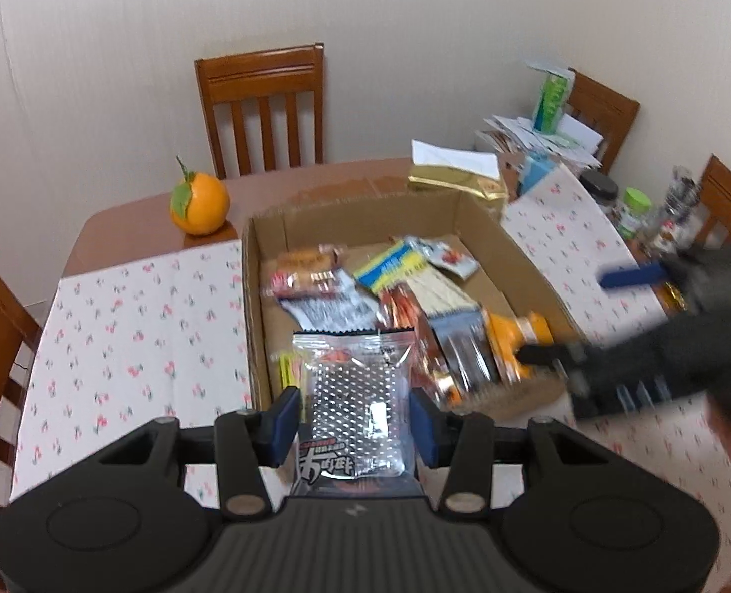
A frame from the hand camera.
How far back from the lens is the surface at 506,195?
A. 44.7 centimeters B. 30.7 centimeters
A. 44.7 centimeters

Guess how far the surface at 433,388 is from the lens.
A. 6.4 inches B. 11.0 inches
B. 11.0 inches

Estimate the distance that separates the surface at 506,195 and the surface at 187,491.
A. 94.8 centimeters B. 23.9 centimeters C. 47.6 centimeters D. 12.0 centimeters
C. 47.6 centimeters

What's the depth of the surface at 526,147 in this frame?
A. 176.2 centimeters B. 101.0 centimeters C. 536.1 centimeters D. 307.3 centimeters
B. 101.0 centimeters

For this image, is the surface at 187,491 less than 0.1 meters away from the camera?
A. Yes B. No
B. No

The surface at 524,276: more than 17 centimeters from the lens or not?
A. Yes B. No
A. Yes

